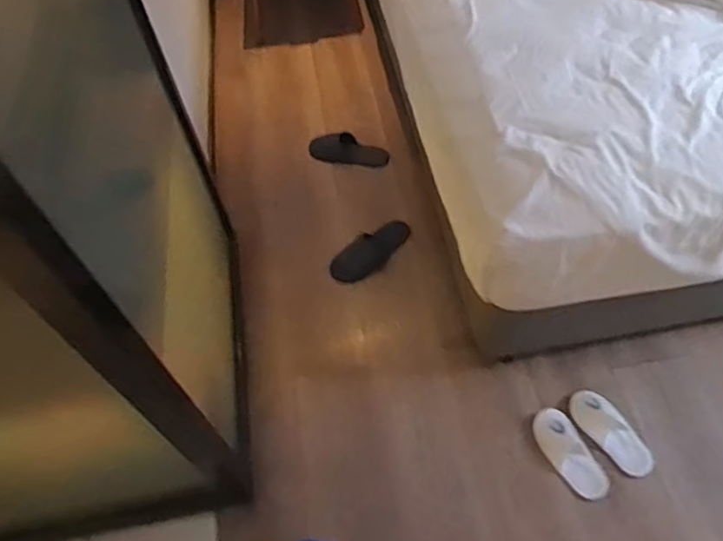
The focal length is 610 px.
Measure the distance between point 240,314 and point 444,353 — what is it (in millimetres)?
547

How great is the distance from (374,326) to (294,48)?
51.39 inches

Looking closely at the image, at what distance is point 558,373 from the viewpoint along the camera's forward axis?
156.6 cm

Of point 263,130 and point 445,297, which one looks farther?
point 263,130

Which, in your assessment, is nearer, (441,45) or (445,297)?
(441,45)

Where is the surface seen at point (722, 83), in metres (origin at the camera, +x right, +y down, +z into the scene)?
(0.742, -0.384, 1.231)

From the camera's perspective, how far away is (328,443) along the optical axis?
4.843 feet

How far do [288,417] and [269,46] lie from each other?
1530mm

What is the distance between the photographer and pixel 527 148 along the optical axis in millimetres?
1160

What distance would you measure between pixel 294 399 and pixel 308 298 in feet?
0.925

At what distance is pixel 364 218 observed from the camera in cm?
182.7

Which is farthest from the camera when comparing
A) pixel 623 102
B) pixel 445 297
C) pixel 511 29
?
pixel 445 297

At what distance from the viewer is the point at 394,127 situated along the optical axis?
2.036 m

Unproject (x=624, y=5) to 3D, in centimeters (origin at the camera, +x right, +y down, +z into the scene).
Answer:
(61.5, -62.0, 140.0)

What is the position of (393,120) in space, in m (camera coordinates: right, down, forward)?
(0.107, -0.511, 2.059)

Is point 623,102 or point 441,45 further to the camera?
point 441,45

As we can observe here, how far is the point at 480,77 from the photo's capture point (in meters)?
1.278

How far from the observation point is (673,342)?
62.77 inches

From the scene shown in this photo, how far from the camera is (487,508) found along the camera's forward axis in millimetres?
1389

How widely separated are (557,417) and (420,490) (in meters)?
0.366

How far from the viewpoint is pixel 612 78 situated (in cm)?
124.8

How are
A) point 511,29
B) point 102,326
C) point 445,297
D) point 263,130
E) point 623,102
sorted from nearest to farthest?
point 102,326 → point 623,102 → point 511,29 → point 445,297 → point 263,130

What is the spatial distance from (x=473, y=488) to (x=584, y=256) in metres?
0.616
